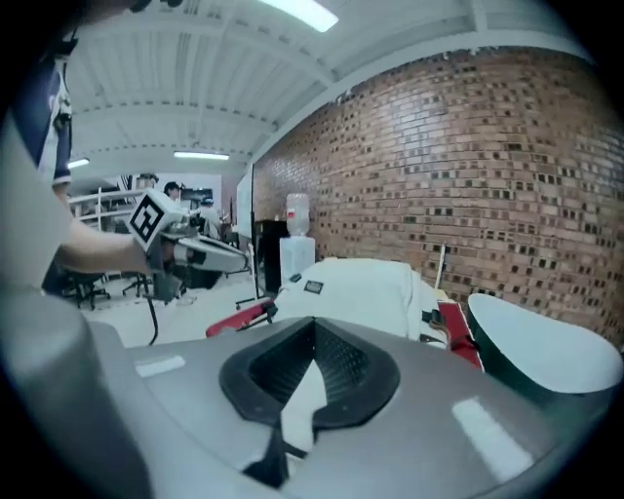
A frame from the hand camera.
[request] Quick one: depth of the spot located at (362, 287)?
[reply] 28.9 cm
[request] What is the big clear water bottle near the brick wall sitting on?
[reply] The water bottle is on top of a white water dispenser.
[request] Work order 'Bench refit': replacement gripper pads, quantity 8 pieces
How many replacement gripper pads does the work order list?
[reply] The work order lists 8 pieces.
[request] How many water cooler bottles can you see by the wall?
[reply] Just one
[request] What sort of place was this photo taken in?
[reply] An indoor workshop or office space
